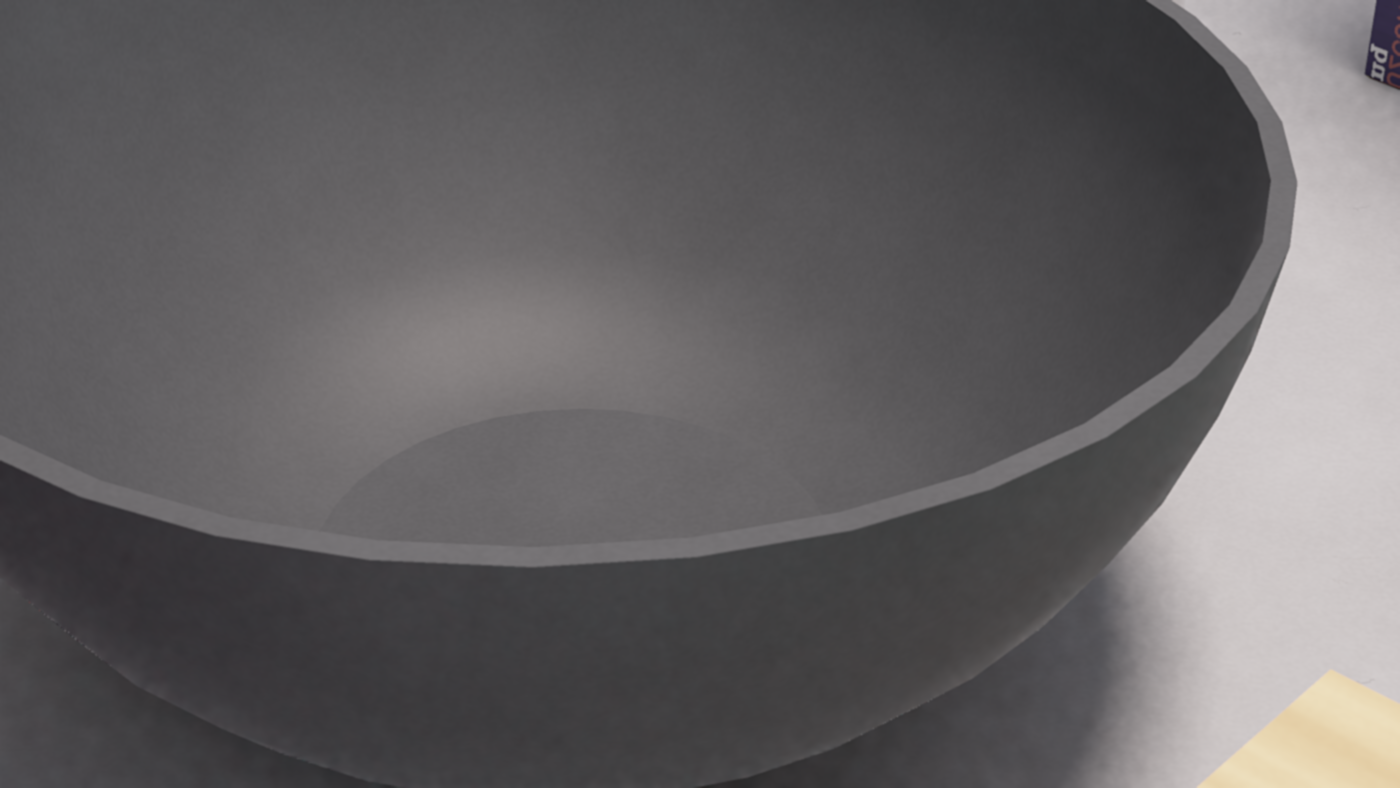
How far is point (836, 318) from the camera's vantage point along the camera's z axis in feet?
1.215

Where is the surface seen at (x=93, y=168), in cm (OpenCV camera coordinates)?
(-8.3, -3.1, 35.1)

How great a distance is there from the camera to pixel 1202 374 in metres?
0.262

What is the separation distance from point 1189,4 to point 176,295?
224 millimetres

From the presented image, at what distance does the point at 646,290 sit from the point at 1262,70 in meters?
0.149

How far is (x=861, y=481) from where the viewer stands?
35.1 cm

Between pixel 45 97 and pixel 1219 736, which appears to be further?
pixel 45 97

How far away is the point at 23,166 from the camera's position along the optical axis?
34.0 cm

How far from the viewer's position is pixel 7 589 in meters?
0.341

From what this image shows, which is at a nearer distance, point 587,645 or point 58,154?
point 587,645

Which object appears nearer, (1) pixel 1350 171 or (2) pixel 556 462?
(2) pixel 556 462

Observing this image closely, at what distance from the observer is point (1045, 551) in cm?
25.8

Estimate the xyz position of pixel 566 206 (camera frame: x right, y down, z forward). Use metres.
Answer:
(-0.020, -0.028, 0.383)

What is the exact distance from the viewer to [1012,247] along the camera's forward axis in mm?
356

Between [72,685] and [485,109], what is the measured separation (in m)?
0.109

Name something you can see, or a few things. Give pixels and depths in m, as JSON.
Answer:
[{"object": "bowl", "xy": [605, 356], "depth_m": 0.376}]

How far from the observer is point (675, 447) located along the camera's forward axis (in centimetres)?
36.1
